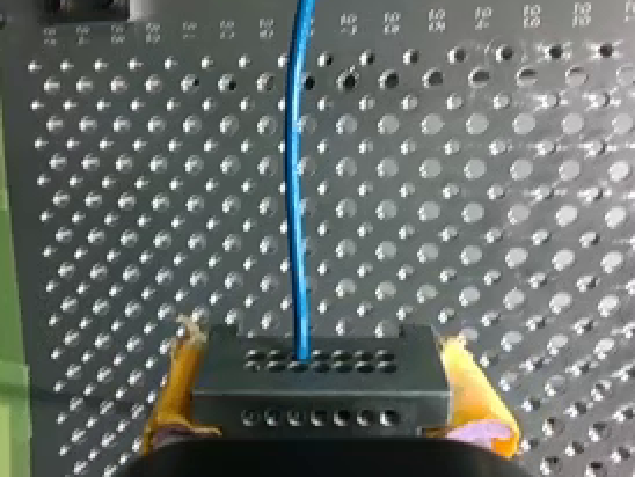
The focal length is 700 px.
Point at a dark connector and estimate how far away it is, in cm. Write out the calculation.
Pixel: (318, 397)
Edges: (195, 380), (446, 380)
Size in the image = 446 - 195 = 251 px
True size ≈ 4.3 cm
Depth = focal length * true size / size in the image = 700 * 4.3 / 251 = 12.0 cm
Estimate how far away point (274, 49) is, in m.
0.332
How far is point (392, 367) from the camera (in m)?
0.123
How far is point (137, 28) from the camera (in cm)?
35.0
